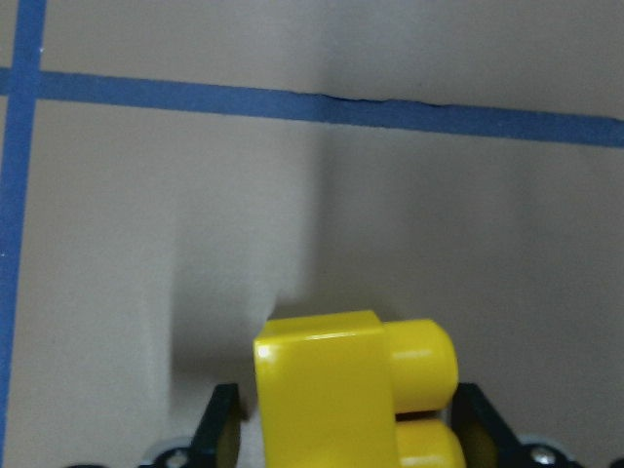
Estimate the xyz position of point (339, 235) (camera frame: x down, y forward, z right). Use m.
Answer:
(0.000, 0.156, 0.009)

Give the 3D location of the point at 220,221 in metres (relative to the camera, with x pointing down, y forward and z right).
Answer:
(-0.005, 0.156, -0.032)

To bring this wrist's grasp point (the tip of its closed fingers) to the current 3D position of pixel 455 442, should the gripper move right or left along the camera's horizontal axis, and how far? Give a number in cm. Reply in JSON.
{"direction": "right", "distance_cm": 3.0}

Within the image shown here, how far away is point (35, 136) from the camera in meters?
0.156

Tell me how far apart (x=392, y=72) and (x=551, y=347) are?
0.359ft

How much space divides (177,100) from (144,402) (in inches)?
4.11

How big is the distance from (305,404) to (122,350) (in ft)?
0.235

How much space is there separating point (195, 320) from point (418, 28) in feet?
0.415

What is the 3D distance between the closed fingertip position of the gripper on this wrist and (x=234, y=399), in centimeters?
4.3

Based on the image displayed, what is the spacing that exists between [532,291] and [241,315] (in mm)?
101

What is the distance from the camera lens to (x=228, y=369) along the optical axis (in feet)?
0.512

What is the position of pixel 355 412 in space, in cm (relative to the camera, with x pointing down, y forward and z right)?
(4.9, 12.4, 1.1)

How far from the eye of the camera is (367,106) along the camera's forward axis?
156 mm

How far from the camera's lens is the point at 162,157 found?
0.156 metres

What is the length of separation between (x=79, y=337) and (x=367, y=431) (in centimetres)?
10.2

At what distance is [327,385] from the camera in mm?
124

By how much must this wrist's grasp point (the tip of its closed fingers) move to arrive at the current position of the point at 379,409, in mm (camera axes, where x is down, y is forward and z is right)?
(-10, -36, 6)

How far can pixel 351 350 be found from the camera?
0.124 m

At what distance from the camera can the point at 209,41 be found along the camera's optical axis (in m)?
0.156

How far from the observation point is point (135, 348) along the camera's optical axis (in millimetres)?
156

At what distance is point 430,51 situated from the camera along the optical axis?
0.511 feet
